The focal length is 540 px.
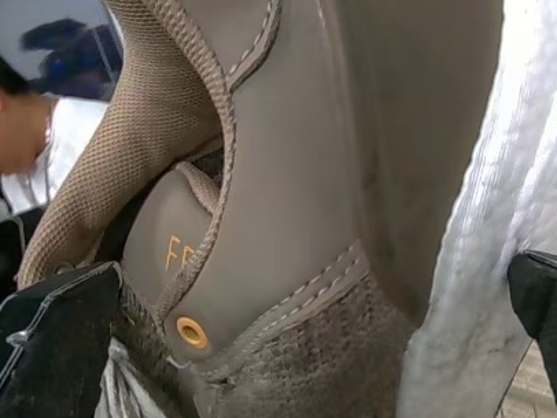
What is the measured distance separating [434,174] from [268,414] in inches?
1.89

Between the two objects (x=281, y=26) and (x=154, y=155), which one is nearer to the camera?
(x=281, y=26)

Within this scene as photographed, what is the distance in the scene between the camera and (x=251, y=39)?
83mm

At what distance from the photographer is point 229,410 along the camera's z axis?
9.2 cm

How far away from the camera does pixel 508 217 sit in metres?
0.093

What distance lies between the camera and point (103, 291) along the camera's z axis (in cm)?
8.6

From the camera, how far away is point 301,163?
82 mm

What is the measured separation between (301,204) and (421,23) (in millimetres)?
33

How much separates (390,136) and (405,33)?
16 mm

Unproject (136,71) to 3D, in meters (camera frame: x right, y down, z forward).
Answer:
(-0.028, -0.026, 0.104)

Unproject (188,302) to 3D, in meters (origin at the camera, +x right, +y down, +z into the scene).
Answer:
(-0.016, 0.016, 0.092)

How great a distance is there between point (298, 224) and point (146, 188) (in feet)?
0.156

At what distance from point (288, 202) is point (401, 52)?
28mm

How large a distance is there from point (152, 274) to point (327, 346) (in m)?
0.046

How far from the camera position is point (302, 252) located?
0.082 meters

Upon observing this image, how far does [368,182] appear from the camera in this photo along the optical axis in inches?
3.15

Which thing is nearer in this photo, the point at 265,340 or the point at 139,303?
the point at 265,340

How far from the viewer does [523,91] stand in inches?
3.57

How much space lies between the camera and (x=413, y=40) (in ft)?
0.267

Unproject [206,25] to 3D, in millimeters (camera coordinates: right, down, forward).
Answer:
(-12, -29, 85)
